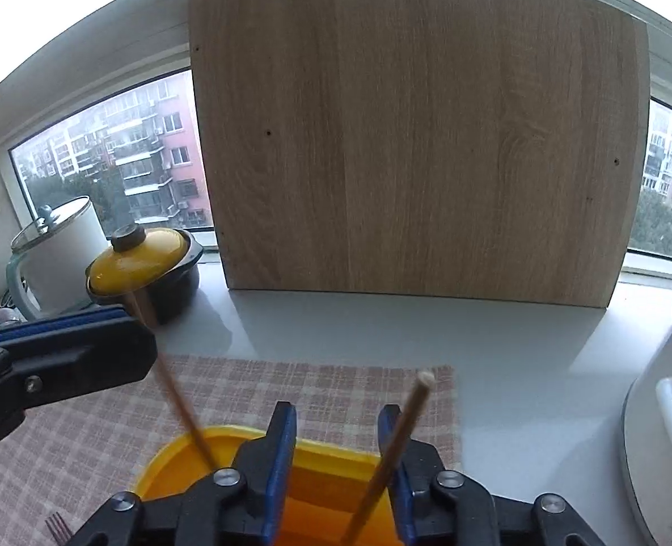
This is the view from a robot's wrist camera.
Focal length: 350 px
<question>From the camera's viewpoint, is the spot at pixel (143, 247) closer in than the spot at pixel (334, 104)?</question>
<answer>no</answer>
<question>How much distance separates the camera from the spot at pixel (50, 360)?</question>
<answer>roughly 5.9 centimetres</answer>
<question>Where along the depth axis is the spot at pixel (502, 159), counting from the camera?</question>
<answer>roughly 33.8 centimetres</answer>
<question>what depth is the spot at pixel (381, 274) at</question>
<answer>roughly 43.0 centimetres</answer>
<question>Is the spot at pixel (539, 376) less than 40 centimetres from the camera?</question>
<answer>yes</answer>
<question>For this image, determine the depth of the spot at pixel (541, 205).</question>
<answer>roughly 35.2 centimetres</answer>
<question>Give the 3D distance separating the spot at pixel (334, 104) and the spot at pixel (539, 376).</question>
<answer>roughly 35.9 centimetres</answer>
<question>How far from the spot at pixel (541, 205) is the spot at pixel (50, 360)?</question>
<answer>roughly 43.4 centimetres</answer>
